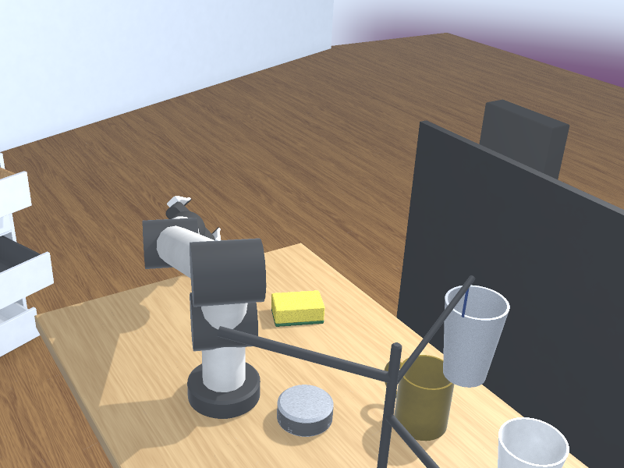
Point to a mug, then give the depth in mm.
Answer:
(423,402), 1065 mm

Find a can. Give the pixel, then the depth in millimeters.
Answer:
(305, 410), 1093 millimeters

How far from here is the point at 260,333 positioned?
1319 mm

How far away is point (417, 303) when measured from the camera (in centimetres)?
185.0

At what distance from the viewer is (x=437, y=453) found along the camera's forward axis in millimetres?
1076

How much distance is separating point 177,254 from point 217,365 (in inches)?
6.94

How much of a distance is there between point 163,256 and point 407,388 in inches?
17.77

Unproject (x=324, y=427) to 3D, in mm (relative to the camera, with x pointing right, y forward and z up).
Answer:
(19, 1096, -287)

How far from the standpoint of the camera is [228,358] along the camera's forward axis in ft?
3.587

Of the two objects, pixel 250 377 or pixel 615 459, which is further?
pixel 615 459

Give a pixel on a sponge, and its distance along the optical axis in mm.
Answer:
(297,308), 1330 mm

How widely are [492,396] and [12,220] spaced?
69.41 inches

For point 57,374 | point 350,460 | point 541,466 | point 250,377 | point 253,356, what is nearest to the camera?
point 541,466

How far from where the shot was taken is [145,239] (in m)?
1.251

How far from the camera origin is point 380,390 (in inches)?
47.06

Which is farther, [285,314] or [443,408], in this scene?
[285,314]

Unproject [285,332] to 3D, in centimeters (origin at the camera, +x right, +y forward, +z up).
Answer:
(-4.8, 132.4, -17.7)

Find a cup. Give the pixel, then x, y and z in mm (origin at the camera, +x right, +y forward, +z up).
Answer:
(473, 335), at (184, 843, -115)

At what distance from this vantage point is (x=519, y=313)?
1.559m

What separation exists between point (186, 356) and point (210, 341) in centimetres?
20.9

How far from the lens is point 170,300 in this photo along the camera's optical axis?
1.399 metres
